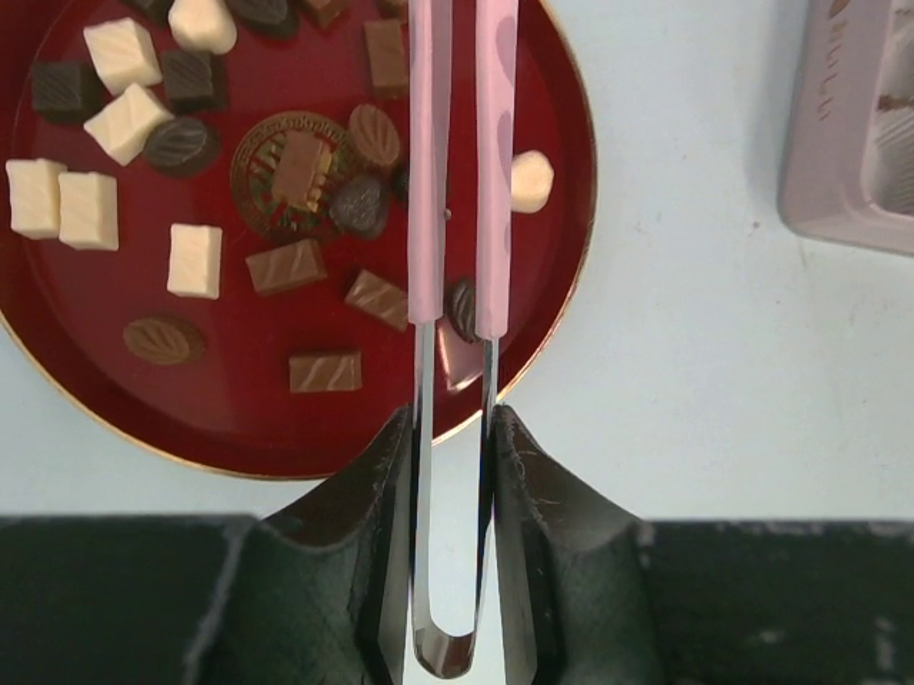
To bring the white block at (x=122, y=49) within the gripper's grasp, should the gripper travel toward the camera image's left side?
Yes

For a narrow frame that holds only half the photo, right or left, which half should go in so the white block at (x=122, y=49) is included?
Left

